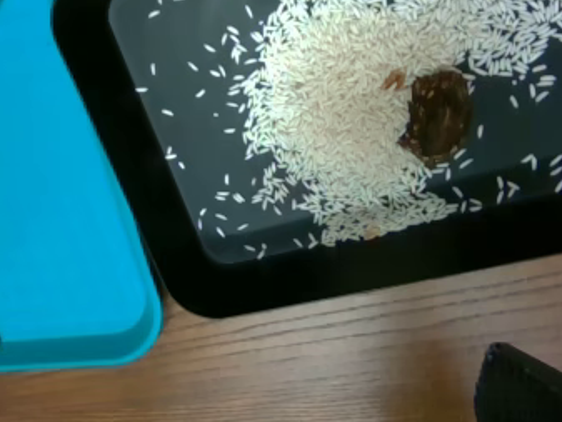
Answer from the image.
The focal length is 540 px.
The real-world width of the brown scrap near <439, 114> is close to 2.7 cm.
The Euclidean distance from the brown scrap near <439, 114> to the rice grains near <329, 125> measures 5.4 cm.
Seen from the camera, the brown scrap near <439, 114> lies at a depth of 24.4 cm.
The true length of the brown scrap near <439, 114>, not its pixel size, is 4.5 cm.
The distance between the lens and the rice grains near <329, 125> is 27.5 cm.
